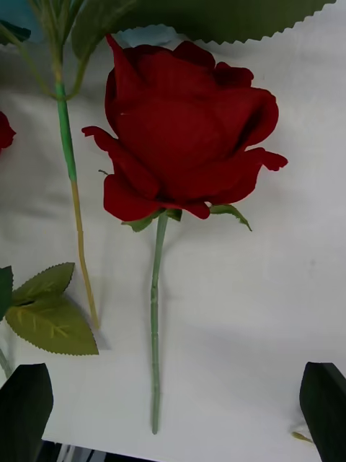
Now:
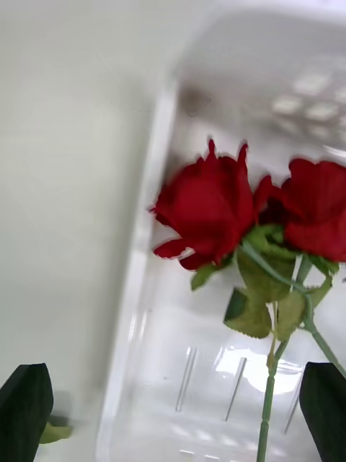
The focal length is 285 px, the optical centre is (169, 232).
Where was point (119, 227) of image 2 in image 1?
out of view
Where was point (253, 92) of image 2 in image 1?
out of view
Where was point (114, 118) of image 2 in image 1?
out of view
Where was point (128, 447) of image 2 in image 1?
out of view
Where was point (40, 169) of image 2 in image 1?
out of view
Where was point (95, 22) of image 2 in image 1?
out of view
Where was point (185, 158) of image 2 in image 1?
out of view
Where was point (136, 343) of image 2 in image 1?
out of view
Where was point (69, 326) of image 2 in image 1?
out of view
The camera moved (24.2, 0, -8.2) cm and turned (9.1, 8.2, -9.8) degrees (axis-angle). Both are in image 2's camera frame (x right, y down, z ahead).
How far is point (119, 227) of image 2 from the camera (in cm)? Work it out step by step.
Same point in image 1: out of view, so can't triangulate
Estimated depth: about 25.4 cm
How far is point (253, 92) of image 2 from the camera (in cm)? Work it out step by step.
Same point in image 1: out of view, so can't triangulate
Estimated depth: about 20.0 cm
